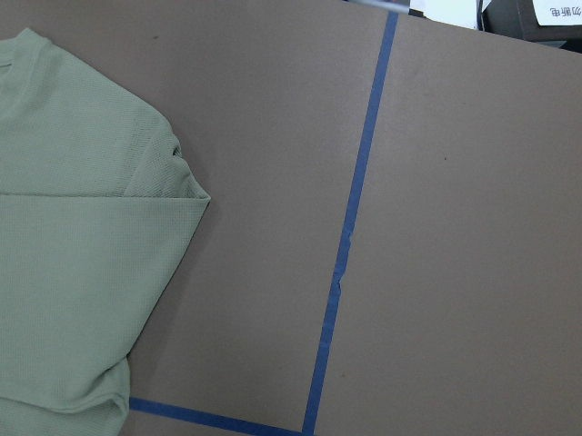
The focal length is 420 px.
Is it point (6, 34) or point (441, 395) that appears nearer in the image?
point (441, 395)

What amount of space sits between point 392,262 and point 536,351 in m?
0.148

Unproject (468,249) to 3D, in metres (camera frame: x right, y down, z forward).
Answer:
(0.160, 0.030, 0.380)

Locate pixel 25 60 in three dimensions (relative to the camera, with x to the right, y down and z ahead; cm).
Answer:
(-24.8, -14.5, 38.8)

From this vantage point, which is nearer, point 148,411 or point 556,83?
point 148,411

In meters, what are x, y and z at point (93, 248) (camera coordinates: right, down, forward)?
(-0.173, 0.028, 0.366)

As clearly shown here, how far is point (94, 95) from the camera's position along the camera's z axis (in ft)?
1.268

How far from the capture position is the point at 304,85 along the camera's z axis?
15.63 inches

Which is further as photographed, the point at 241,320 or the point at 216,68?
the point at 216,68

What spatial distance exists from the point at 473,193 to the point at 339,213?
0.126m

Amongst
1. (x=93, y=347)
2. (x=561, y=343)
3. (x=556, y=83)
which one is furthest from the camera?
(x=556, y=83)

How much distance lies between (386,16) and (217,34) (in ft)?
0.539

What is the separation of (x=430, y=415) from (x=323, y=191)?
21.4 cm

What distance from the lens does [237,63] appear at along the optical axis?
0.398 metres

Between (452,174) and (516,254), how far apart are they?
92 mm

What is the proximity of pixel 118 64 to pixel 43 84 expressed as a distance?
0.071 metres

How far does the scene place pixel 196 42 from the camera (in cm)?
39.9

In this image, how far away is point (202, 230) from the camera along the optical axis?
374 millimetres

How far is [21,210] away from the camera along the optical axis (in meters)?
0.368

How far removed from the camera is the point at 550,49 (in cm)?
41.3

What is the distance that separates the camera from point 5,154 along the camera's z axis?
0.376m

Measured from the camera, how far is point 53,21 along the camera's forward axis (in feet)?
1.303

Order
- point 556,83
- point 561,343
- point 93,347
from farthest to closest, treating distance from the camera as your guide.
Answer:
point 556,83
point 561,343
point 93,347
